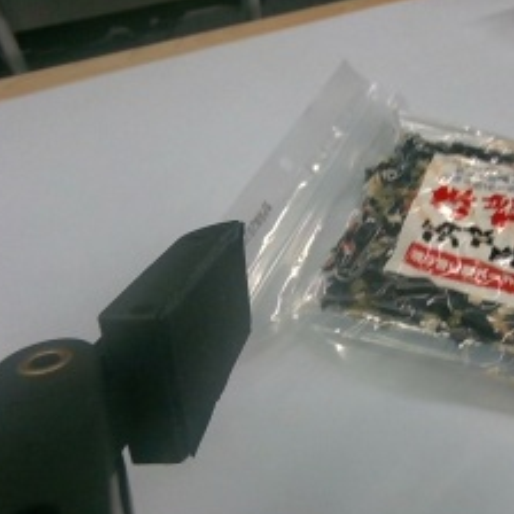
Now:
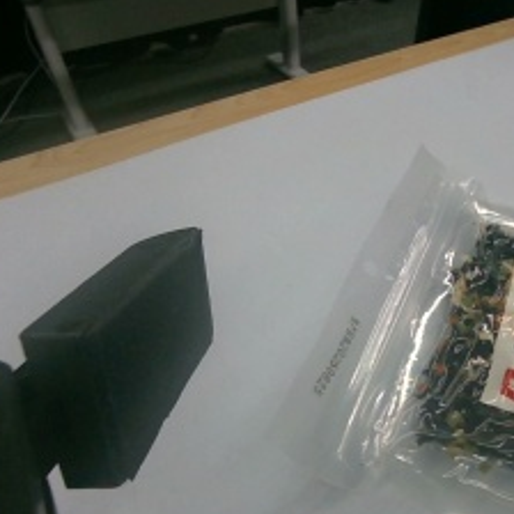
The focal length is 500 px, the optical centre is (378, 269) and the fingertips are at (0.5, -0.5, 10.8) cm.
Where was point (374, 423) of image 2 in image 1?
[281, 292]
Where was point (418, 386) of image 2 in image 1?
[325, 260]
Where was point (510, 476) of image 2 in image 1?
[409, 330]
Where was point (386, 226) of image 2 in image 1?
[304, 129]
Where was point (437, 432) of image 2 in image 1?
[340, 296]
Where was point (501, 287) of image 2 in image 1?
[414, 181]
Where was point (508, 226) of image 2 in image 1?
[427, 133]
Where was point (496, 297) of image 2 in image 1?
[409, 189]
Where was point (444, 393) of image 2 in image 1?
[350, 266]
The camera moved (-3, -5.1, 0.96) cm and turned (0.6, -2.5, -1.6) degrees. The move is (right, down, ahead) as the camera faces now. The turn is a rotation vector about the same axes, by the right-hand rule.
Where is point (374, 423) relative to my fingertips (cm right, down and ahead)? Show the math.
Same point in image 1: (281, 292)
Lens distortion: small
Without the rotation = (281, 292) rotated by (-0.6, 2.5, 1.6) degrees = (303, 295)
Shift in y = 295 - 423 = -128 px
Pixels from centre = 295 - 269 = 26 px
Depth = (focal length * move down - pixels from centre * move ahead) / shift = (500 * (-5.1) - 26 * 0.96) / (-128) = (-2550 - 24.96) / (-128) = -2574.96 / (-128) = 20.1 cm
Right of the camera = (x - centre x) * depth / focal length = (374 - 378) * 20.1 / 500 = -0.2 cm
Down from the camera = (y - centre y) * depth / focal length = (423 - 269) * 20.1 / 500 = 6.2 cm
Offset = (right, down, depth) - fingertips = (-0.2, 6.2, 20.1) - (0.5, -0.5, 10.8) = (-0.7, 6.7, 9.3) cm
Between the fingers? no
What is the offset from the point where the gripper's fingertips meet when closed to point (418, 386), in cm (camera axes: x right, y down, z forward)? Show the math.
Same point in image 1: (325, 260)
Lens distortion: small
Without the rotation = (325, 260) rotated by (-0.6, 2.5, 1.6) degrees = (347, 264)
Shift in y = 264 - 386 = -122 px
Pixels from centre = 264 - 269 = -5 px
Depth = (focal length * move down - pixels from centre * move ahead) / shift = (500 * (-5.1) - (-5) * 0.96) / (-122) = (-2550 - (-4.8)) / (-122) = -2545.2 / (-122) = 20.9 cm
Right of the camera = (x - centre x) * depth / focal length = (418 - 378) * 20.9 / 500 = 1.7 cm
Down from the camera = (y - centre y) * depth / focal length = (386 - 269) * 20.9 / 500 = 4.9 cm
Offset = (right, down, depth) - fingertips = (1.7, 4.9, 20.9) - (0.5, -0.5, 10.8) = (1.2, 5.4, 10.1) cm
Between the fingers? no
